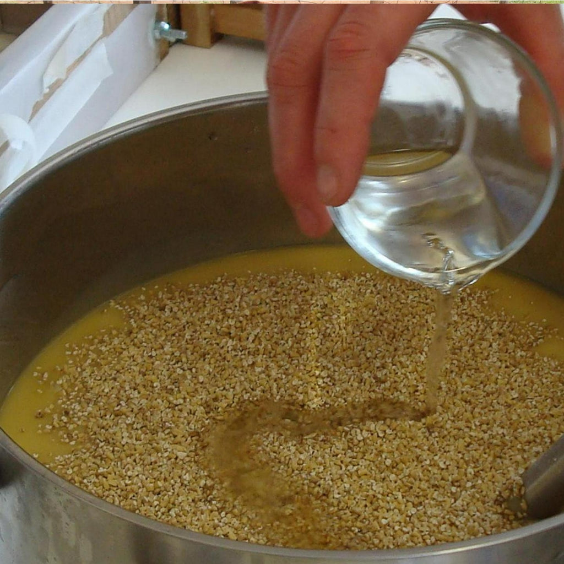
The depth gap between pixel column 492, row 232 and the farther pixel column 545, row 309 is twenty-three centimetres.
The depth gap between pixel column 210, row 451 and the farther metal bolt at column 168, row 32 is thirty centimetres.
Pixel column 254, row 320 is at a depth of one hundred thirty centimetres.
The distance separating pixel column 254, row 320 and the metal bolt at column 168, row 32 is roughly thirty-eight centimetres.
